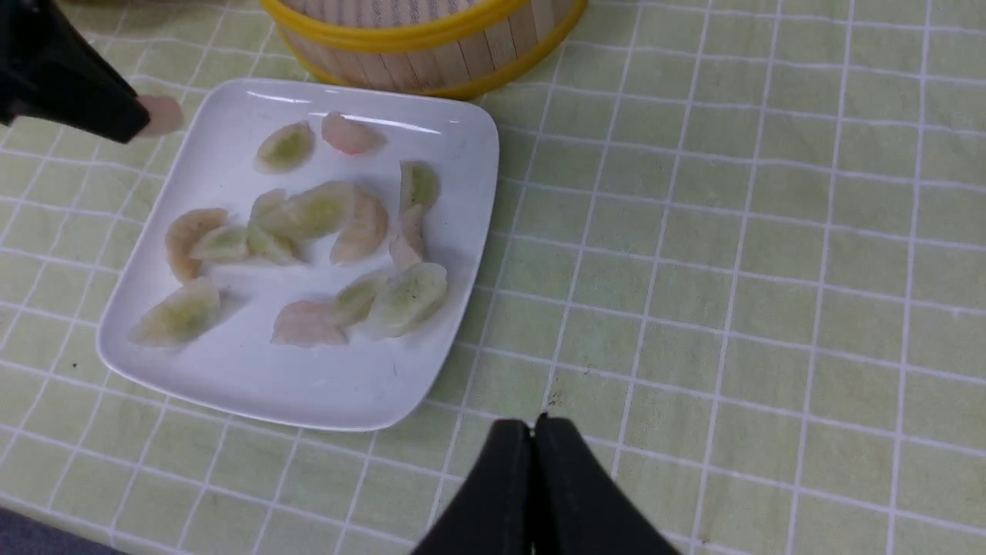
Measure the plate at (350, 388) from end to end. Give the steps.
Real span ≈ 23.9 cm
Edges: (256, 418), (345, 88)
Span in pixels = sqrt((345 - 256)^2 + (418 - 88)^2) = 342 px
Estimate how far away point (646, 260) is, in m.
0.44
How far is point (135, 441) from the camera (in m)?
0.45
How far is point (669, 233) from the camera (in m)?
0.44
